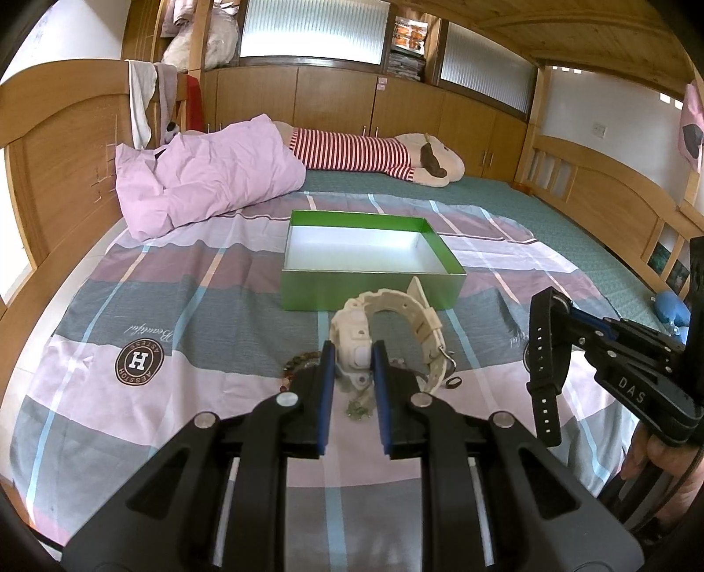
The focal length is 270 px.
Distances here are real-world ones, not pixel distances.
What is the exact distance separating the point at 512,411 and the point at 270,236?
0.541 metres

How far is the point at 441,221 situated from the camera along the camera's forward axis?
74.3cm

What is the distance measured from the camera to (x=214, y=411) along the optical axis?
241 mm

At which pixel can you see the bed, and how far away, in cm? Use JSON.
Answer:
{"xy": [176, 299], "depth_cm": 34.5}

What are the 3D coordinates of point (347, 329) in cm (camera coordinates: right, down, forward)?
(-0.2, 2.2, 11.9)

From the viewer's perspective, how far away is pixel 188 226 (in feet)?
1.771

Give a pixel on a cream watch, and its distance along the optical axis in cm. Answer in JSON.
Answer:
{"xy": [387, 326], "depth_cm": 38.5}

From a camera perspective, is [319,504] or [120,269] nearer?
[319,504]

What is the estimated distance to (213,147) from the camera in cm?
59.8

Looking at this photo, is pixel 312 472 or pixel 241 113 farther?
pixel 241 113

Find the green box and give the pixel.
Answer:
[374, 282]

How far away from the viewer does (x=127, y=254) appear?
16.96 inches

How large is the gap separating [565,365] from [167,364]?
15.85 inches

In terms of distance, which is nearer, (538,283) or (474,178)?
(538,283)

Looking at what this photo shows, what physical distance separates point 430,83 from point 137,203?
1.448 meters

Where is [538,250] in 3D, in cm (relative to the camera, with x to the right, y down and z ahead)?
(57.3, -8.9, 68.5)

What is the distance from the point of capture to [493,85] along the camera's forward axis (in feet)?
3.715

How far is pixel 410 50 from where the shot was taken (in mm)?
1135

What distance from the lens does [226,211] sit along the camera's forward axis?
0.603m

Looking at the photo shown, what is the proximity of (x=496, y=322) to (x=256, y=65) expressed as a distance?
138.7 centimetres
